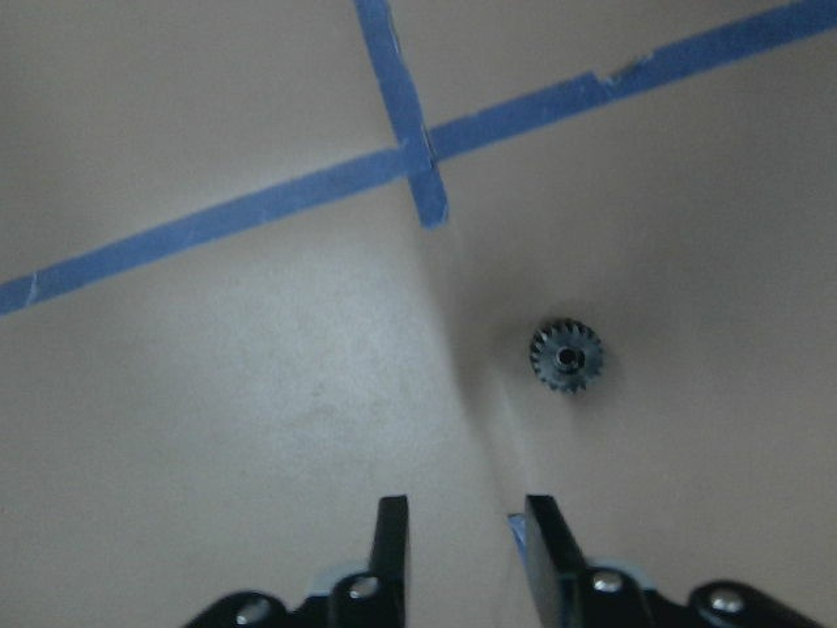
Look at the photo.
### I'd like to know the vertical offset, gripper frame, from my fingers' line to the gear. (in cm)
In the end effector frame, the vertical misalignment between the approach axis and the gear is 4.3 cm up.

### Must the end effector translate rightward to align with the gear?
Yes

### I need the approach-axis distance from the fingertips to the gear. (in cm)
The forward distance from the fingertips along the approach axis to the gear is 3.4 cm.

